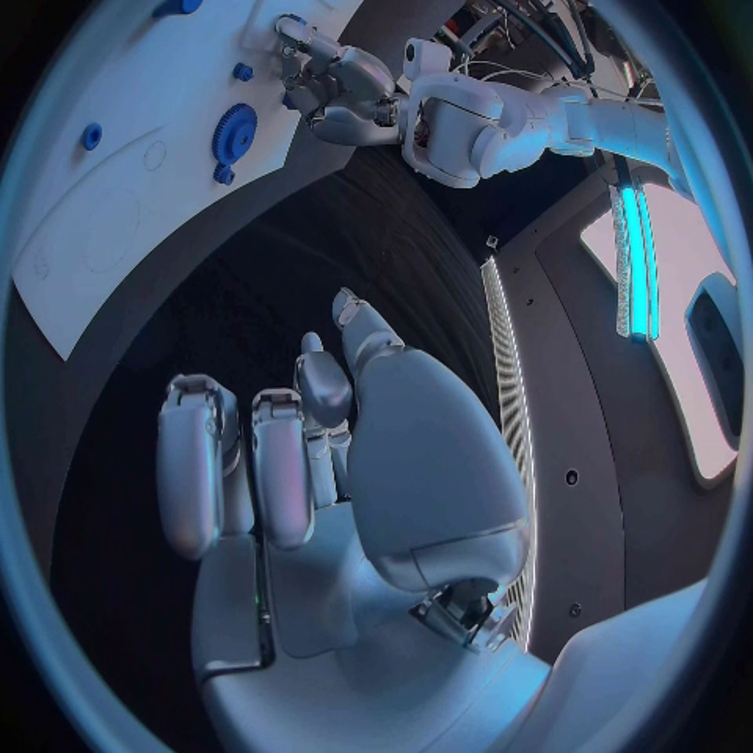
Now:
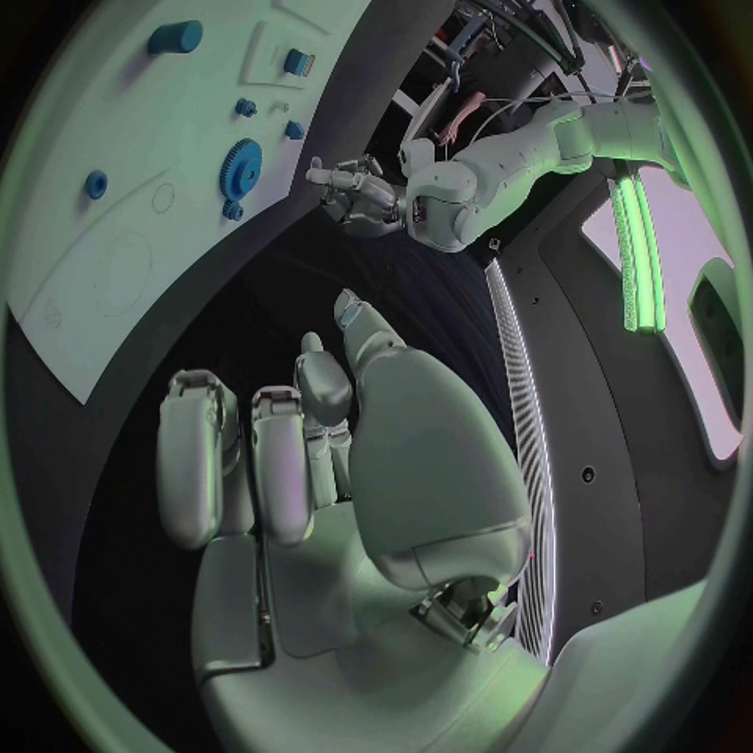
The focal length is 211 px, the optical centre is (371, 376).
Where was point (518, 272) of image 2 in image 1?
[514, 272]
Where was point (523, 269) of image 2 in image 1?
[519, 270]
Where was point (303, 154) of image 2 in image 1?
[300, 125]
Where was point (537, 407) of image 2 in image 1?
[525, 407]
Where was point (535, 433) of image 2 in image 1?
[522, 434]
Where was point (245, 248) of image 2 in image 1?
[236, 217]
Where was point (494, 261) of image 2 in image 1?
[491, 259]
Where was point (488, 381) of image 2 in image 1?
[478, 377]
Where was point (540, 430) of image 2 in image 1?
[527, 431]
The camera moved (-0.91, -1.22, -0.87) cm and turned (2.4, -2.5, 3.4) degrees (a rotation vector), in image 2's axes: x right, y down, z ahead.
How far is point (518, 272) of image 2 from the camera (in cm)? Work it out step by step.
In image 1: (514, 272)
Lens distortion: too large to triangulate
Depth by eye: about 208.1 cm
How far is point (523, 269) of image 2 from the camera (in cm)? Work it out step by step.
In image 1: (519, 270)
Lens distortion: too large to triangulate
Depth by eye: about 201.8 cm
